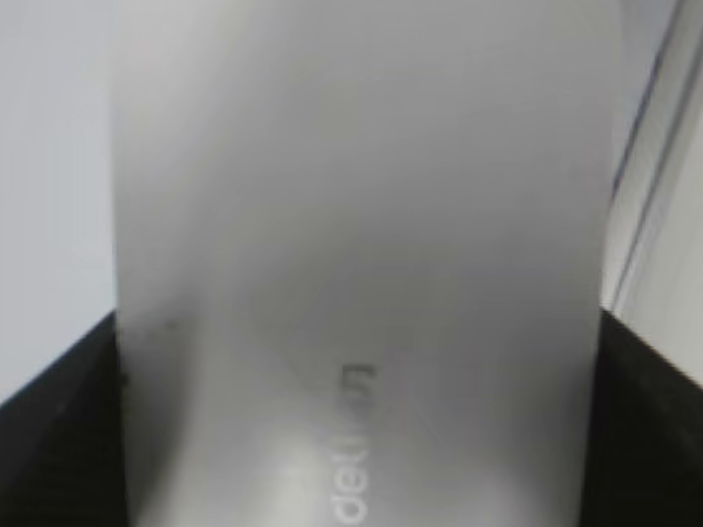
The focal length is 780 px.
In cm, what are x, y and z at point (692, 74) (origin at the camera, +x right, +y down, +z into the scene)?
(10.8, -6.0, 24.5)

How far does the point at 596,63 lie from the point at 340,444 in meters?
0.06

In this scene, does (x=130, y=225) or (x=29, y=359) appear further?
(x=29, y=359)

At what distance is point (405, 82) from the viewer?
0.309ft

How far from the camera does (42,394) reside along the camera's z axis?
9.3cm

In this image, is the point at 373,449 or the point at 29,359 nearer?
the point at 373,449

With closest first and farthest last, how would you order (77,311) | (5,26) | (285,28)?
1. (285,28)
2. (5,26)
3. (77,311)

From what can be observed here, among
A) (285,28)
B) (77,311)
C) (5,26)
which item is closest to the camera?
(285,28)

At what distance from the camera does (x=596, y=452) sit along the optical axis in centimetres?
10.0

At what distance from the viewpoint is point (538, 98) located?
0.09m

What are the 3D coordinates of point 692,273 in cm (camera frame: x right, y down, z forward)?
(11.5, 0.3, 26.7)

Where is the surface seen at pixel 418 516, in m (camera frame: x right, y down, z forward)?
(0.009, 0.033, 0.106)

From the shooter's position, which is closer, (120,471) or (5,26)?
(120,471)

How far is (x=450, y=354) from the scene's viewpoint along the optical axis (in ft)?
0.33

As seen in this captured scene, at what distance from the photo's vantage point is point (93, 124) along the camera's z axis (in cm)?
24.7

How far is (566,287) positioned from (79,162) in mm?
193

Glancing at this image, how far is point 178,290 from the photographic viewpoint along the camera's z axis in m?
0.10

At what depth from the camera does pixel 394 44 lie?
93 millimetres

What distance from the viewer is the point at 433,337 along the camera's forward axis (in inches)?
3.98

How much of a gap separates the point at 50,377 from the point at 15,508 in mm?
24

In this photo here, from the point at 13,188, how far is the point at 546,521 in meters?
0.21

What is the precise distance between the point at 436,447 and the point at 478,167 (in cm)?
3.7
